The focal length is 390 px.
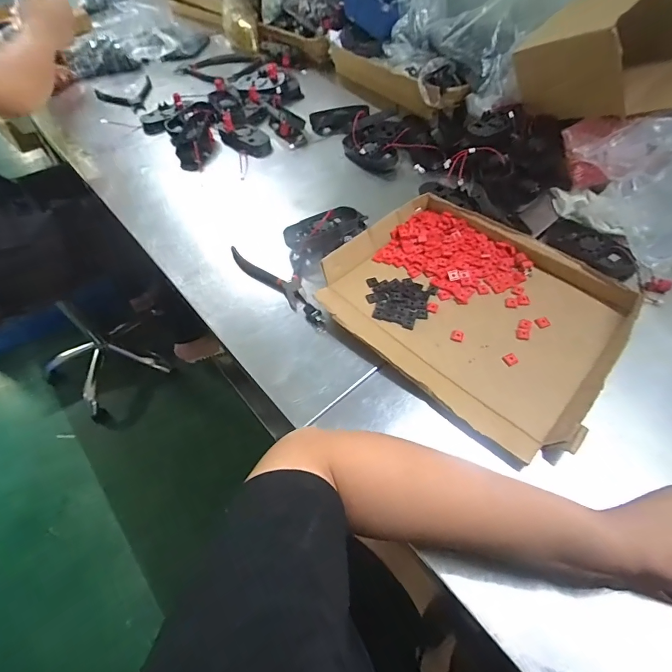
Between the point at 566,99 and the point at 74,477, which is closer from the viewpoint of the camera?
the point at 566,99

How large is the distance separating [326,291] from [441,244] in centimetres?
18.0

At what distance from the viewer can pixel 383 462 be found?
33.3cm

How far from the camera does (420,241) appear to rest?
551 mm

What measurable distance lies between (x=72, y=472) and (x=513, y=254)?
1387 mm

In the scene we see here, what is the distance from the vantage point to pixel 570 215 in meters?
0.566

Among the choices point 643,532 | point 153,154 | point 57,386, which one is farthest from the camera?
point 57,386

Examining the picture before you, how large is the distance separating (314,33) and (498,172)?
62.9 cm

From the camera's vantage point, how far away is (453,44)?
71.9 centimetres

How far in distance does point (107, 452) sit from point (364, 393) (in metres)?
1.155

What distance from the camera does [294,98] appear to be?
0.849 m

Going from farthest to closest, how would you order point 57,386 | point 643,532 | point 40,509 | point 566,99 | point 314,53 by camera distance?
point 57,386
point 40,509
point 314,53
point 566,99
point 643,532

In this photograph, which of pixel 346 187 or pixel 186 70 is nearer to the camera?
pixel 346 187

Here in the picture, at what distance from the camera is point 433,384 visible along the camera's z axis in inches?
17.04

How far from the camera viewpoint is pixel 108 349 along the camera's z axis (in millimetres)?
1350

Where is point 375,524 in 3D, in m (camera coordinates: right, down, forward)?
(0.032, 0.154, 0.321)

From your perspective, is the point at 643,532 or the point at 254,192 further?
the point at 254,192

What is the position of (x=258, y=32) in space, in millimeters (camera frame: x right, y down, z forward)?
(-197, -771, 1000)

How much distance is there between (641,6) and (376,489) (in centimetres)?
97.1

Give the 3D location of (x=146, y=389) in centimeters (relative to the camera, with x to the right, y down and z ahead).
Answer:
(-64.8, 18.4, 134.6)

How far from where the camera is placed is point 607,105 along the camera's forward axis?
555mm

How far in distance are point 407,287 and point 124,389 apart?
1.167 meters

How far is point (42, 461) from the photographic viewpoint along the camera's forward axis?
4.201ft
